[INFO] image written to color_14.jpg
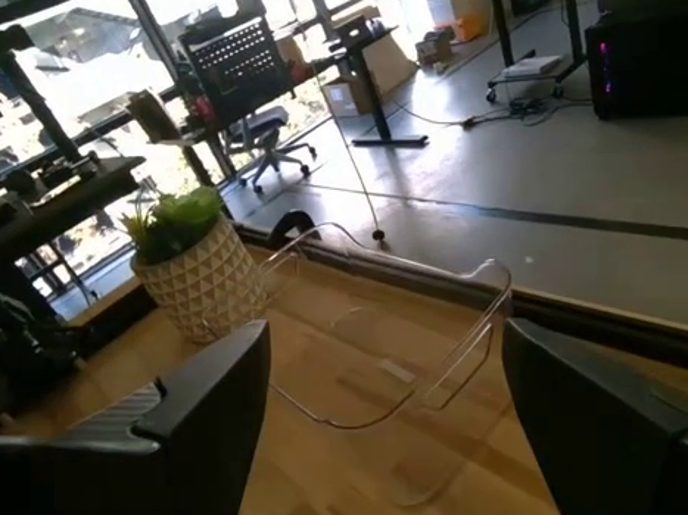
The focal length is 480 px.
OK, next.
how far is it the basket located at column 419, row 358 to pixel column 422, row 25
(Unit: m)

5.3

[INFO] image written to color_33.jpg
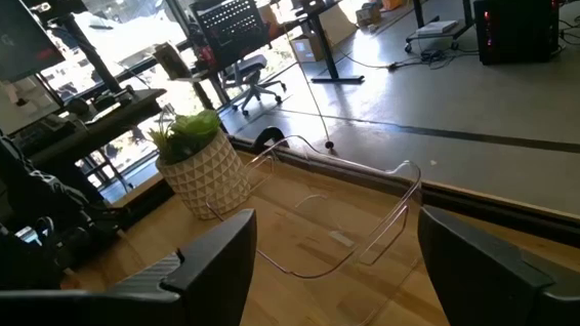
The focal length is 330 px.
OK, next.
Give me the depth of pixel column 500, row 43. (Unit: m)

2.5

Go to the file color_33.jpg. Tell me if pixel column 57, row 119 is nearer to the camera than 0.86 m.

no

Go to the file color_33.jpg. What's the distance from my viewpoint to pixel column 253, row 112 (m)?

3.8

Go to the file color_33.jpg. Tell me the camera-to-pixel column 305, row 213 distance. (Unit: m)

0.5

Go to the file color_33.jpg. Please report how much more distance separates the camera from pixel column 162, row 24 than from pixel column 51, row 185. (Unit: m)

3.1

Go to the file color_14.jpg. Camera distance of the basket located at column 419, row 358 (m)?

0.5

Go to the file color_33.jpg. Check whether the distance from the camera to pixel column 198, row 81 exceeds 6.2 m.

no

